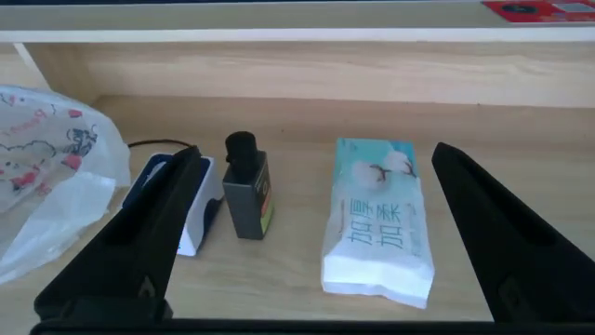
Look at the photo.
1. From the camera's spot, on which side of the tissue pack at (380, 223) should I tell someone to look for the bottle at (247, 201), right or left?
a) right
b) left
b
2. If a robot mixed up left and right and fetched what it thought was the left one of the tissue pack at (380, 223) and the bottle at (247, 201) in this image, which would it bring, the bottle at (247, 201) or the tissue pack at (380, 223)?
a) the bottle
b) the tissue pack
b
